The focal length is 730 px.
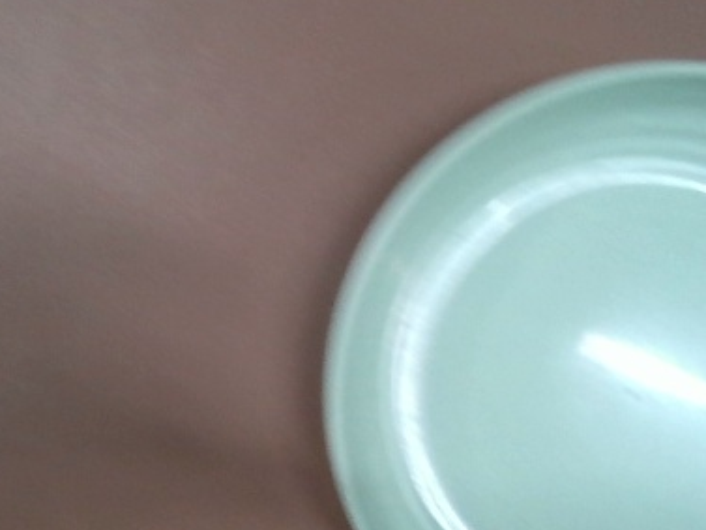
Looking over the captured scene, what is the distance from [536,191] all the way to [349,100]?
7.0cm

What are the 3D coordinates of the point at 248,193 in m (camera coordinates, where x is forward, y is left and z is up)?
(0.253, 0.037, 0.024)

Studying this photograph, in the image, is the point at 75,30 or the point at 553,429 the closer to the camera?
the point at 553,429

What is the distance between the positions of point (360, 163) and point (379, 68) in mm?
33

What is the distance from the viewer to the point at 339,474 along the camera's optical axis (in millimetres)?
215

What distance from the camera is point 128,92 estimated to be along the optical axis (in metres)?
0.257

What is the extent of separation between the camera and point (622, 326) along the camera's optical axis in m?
0.241

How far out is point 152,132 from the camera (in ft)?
0.838

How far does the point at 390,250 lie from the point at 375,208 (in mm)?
28

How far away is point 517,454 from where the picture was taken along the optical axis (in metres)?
0.237

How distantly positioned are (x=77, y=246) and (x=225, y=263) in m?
0.054

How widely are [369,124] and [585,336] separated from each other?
0.100 m

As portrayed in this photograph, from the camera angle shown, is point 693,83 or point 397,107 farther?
point 397,107

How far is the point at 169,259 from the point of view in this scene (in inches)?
9.90

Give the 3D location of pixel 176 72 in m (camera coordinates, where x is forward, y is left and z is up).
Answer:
(0.257, 0.062, 0.067)

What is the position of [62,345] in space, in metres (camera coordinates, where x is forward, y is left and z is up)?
(0.250, 0.104, -0.028)

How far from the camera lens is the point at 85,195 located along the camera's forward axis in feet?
0.833

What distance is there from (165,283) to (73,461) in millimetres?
72

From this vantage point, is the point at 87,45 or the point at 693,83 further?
the point at 87,45

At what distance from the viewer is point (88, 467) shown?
0.806ft

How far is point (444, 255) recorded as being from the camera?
0.237 metres
